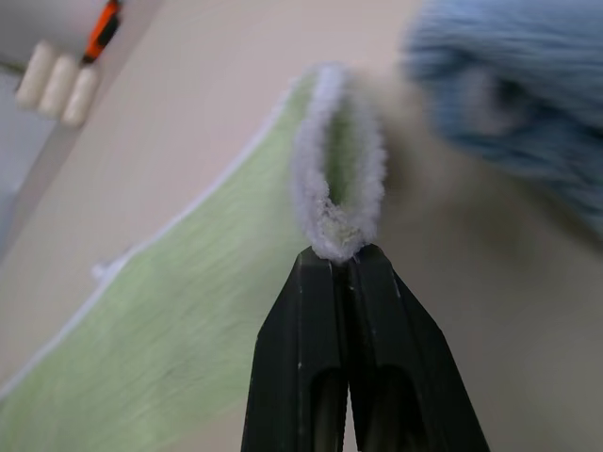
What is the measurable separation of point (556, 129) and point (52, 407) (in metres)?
0.36

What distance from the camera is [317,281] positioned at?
0.07 meters

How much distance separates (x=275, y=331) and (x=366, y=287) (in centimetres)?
1.9

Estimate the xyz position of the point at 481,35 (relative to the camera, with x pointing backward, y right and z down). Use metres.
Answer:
(-0.074, 0.037, -0.038)

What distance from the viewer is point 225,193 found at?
19.7 cm

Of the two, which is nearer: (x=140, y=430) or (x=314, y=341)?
(x=314, y=341)

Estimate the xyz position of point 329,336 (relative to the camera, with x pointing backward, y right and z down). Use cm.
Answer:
(-6.2, 0.5, 1.8)

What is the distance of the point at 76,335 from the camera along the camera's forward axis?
287 millimetres

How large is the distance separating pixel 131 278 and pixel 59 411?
0.12 metres

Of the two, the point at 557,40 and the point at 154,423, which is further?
the point at 154,423

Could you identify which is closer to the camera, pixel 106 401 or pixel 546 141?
pixel 546 141

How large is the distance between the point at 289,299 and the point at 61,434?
28.9cm

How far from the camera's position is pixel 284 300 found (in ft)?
0.23

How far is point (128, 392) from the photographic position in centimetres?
21.1

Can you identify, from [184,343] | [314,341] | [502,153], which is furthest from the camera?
[184,343]

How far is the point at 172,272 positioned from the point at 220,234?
1.79 inches

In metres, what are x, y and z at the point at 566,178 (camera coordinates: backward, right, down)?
(-0.077, 0.056, -0.010)

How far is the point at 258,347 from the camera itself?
6.5 cm

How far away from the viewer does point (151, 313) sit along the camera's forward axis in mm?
218

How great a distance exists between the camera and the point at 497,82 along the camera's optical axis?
80 mm

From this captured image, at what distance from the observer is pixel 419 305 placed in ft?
0.22

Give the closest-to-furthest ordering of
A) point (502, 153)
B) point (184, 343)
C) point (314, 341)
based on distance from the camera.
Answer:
point (314, 341) → point (502, 153) → point (184, 343)

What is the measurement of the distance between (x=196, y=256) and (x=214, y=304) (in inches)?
1.42
